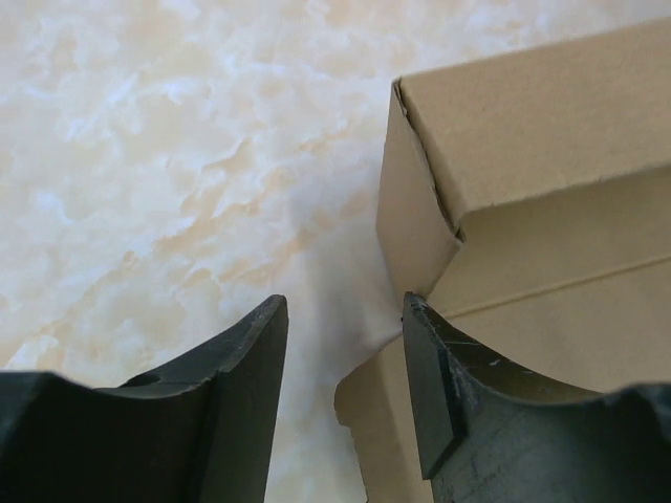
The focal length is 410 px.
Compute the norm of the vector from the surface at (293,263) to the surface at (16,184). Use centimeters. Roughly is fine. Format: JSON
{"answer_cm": 15}
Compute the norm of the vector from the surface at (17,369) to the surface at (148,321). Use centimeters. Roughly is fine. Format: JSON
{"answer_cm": 6}
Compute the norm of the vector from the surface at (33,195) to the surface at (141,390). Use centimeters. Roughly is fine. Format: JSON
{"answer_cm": 19}
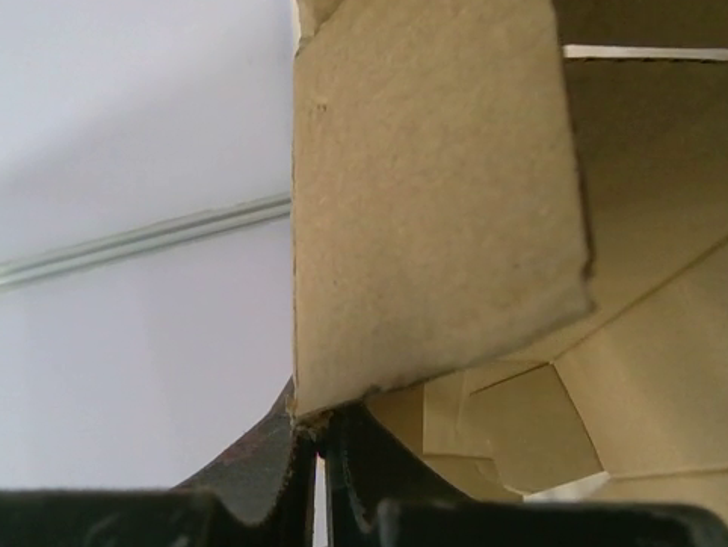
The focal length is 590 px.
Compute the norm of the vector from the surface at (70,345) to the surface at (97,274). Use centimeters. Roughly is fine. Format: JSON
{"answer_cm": 11}
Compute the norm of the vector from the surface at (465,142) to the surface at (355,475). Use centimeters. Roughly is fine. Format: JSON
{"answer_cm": 5}
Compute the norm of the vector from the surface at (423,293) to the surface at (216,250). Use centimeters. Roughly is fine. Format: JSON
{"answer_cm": 86}
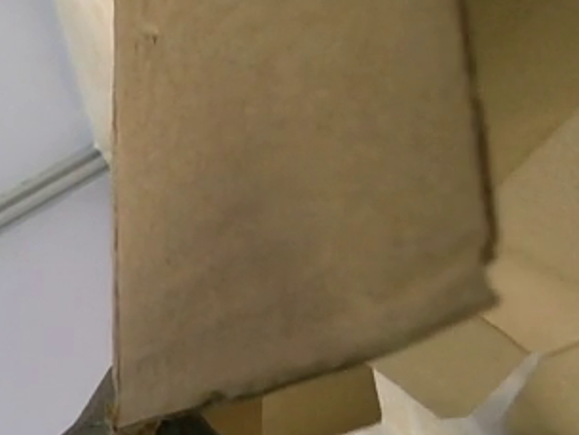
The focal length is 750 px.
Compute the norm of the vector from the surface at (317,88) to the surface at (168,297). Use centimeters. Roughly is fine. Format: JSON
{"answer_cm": 3}
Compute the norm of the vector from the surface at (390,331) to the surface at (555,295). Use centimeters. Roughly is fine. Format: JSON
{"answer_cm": 18}
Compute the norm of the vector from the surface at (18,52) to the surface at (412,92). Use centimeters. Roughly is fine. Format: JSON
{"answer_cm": 69}
